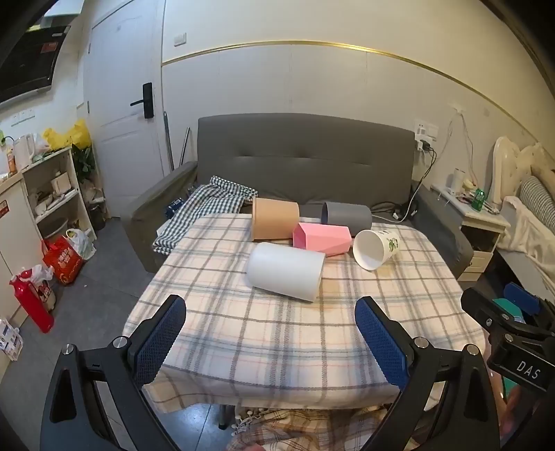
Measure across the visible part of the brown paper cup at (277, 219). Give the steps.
True span ≈ 8.7 cm
Edges: (252, 218), (298, 221)
Span in pixels = √((298 - 252)² + (221 - 218)²) = 46 px
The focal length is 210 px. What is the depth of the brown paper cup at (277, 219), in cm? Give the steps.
Distance from the camera = focal length × true span / span in pixels = 210 × 8.7 / 46 = 39.7 cm
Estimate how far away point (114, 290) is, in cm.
94.6
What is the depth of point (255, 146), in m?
1.007
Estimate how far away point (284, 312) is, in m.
0.287
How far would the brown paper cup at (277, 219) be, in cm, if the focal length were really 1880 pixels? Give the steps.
Distance from the camera = focal length × true span / span in pixels = 1880 × 8.7 / 46 = 355.6 cm
